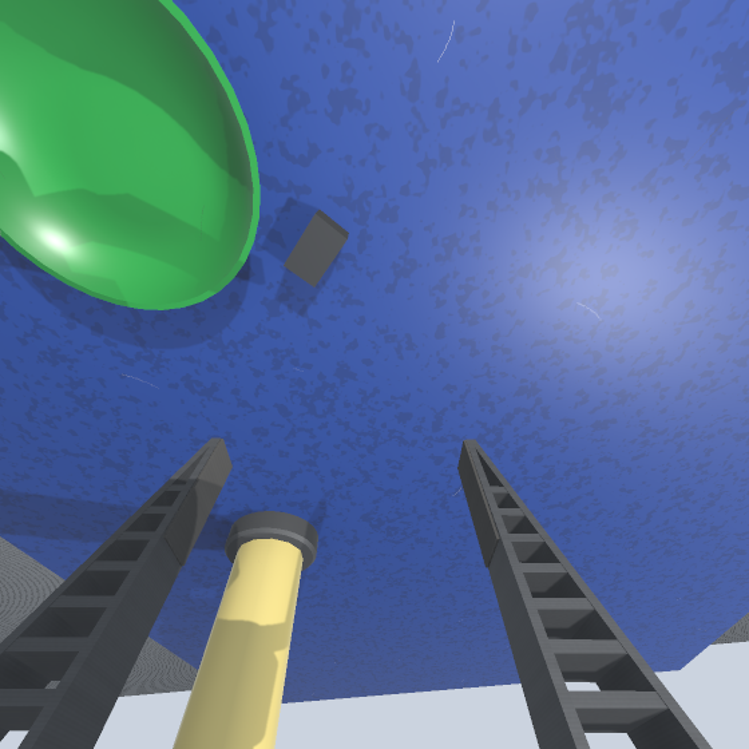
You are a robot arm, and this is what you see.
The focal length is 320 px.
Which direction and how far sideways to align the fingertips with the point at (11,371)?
Should be 23.5 centimeters to the left.

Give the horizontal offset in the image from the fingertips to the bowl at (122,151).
Roughly 10.6 centimeters to the left.

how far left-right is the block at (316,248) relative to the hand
Estimate: 1.9 centimeters to the left.

